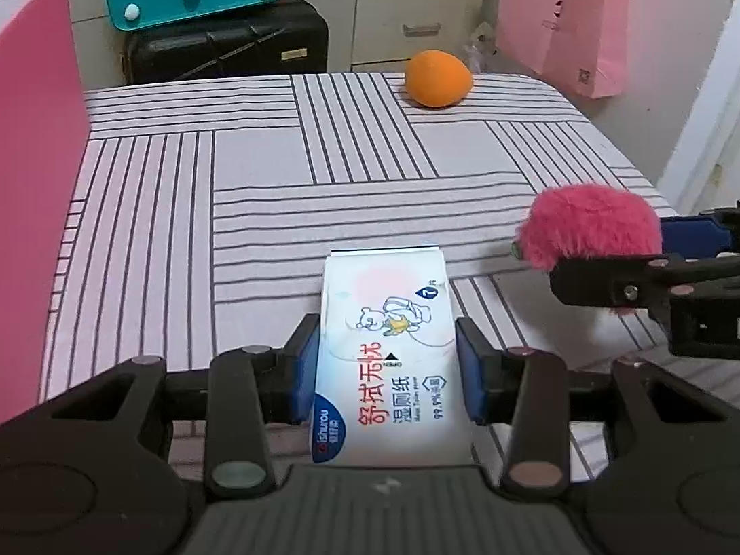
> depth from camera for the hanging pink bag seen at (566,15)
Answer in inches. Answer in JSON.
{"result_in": 33.6}
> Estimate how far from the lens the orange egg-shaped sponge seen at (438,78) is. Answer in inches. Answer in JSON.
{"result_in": 13.3}
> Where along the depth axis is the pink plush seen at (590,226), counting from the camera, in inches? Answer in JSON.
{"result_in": 7.0}
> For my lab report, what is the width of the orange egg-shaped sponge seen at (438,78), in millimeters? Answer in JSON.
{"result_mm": 50}
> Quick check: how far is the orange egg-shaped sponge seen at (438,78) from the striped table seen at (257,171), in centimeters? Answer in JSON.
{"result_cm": 14.2}
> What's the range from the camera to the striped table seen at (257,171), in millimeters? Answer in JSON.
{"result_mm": 275}
